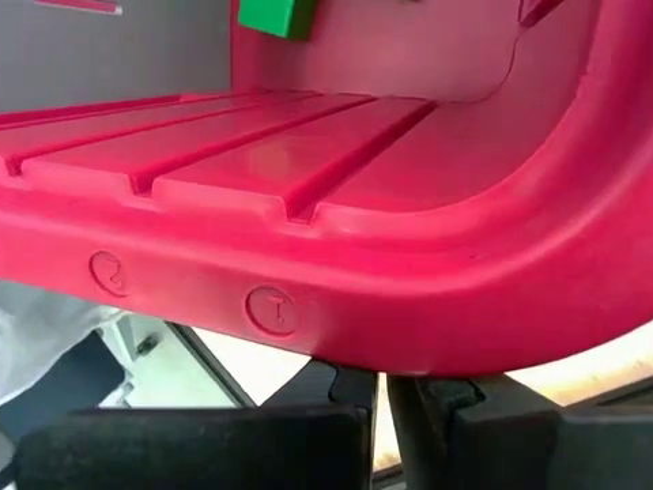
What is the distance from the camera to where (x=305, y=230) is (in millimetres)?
73

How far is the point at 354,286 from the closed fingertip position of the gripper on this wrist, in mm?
47

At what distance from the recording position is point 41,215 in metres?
0.08

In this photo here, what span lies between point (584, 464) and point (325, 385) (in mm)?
36

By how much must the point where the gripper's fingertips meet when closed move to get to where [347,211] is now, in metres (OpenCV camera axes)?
(-0.012, -0.023, -0.038)

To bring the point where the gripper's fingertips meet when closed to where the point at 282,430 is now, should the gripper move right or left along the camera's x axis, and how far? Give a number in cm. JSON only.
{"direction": "left", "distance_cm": 1.9}

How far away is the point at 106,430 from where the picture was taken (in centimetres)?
3.5

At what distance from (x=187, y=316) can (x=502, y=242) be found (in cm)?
5.3

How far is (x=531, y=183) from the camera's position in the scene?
0.199 ft

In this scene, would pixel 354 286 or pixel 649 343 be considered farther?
pixel 649 343

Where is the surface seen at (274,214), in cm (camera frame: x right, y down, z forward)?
(-0.9, -0.5, 7.3)

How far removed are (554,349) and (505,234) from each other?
0.02 meters

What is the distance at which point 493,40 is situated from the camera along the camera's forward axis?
0.21 m

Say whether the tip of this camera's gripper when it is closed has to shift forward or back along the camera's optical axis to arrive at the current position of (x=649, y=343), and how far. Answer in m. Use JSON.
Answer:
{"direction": "forward", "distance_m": 0.145}

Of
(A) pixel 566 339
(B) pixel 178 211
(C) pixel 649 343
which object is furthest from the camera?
(C) pixel 649 343

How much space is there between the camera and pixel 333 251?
7.0 cm

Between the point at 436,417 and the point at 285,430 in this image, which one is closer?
the point at 285,430

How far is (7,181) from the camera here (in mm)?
96

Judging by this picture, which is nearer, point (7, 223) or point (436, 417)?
point (436, 417)

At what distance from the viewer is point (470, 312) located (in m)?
0.06

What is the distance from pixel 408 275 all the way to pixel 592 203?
0.99 inches

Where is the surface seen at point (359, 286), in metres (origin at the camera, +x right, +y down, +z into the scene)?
(0.005, 0.006, 0.064)

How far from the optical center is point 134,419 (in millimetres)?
35

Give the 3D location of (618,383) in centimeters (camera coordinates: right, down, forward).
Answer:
(18.3, 8.7, 26.7)

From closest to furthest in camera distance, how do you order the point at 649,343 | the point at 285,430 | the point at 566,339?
the point at 285,430 → the point at 566,339 → the point at 649,343
